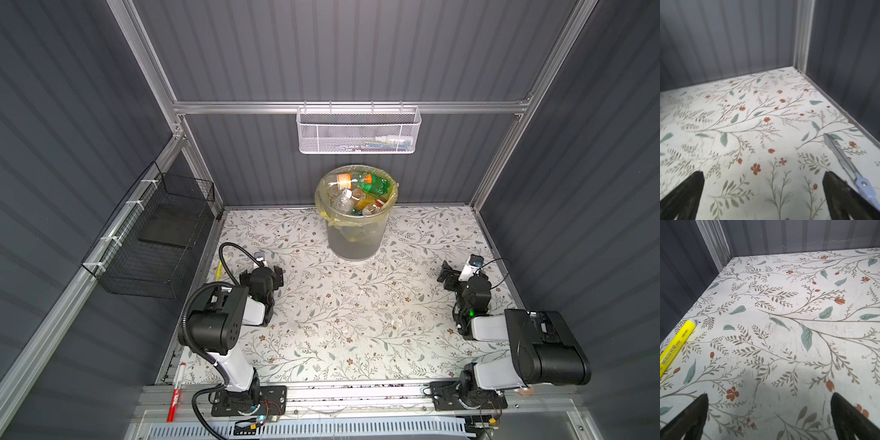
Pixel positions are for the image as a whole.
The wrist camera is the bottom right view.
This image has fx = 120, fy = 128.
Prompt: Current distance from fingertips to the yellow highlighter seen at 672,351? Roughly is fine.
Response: around 166 mm

